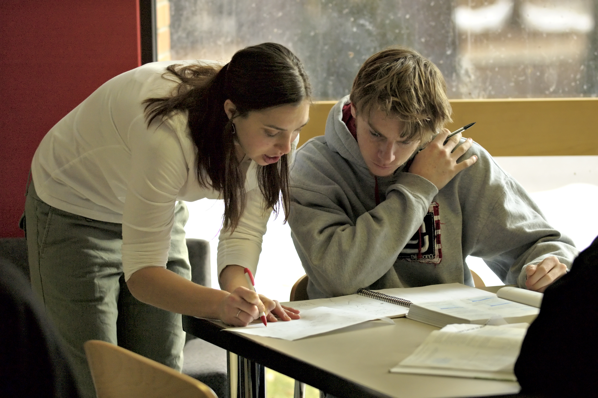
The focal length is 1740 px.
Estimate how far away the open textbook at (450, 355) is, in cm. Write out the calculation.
Opposite edges: (390, 369), (516, 377)
Real size ≈ 23.1 cm
Size in pixels = √((516 − 390)² + (377 − 369)²) = 126 px
Distance from the camera = focal length × real size / size in pixels = 1740 × 23.1 / 126 = 319.0 cm
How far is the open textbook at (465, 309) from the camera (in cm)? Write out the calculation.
Opposite edges: (406, 314), (538, 308)
Real size ≈ 25.7 cm
Size in pixels = √((538 − 406)² + (314 − 308)²) = 132 px
Distance from the camera = focal length × real size / size in pixels = 1740 × 25.7 / 132 = 338.8 cm
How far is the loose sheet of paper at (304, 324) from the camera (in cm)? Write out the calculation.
Opposite edges: (225, 329), (381, 317)
Real size ≈ 30.1 cm
Size in pixels = √((381 − 225)² + (329 − 317)²) = 156 px
Distance from the camera = focal length × real size / size in pixels = 1740 × 30.1 / 156 = 335.7 cm
